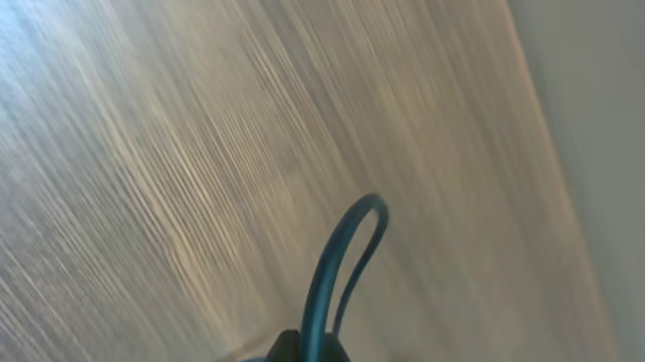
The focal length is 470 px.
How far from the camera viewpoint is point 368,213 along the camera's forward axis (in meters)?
0.339

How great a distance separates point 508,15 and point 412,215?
0.231 metres

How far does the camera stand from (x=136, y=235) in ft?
0.806

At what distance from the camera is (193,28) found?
27.1 centimetres

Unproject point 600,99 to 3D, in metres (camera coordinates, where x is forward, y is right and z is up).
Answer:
(0.432, 0.253, 0.074)

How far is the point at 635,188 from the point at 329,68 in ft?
1.067

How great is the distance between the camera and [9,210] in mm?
213

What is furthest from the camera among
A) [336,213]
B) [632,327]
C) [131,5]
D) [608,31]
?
[632,327]

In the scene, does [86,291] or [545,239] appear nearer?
[86,291]

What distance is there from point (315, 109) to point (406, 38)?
0.110 meters

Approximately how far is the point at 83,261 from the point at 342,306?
167mm

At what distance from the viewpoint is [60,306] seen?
22.3 cm

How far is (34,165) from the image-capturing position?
22.0 cm

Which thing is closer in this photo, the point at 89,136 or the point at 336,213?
the point at 89,136

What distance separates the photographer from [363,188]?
337 mm

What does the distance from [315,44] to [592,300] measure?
424mm

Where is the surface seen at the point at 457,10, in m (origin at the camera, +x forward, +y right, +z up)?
(0.409, 0.116, 0.146)

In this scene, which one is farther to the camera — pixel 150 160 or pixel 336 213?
pixel 336 213

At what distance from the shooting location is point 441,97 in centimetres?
39.1

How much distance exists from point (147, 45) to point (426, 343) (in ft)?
0.950

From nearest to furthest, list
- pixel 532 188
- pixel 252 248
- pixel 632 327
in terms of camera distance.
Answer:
1. pixel 252 248
2. pixel 532 188
3. pixel 632 327

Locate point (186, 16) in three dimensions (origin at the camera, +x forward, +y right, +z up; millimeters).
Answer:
(269, -78, 94)

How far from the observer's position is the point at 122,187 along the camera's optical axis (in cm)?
24.3
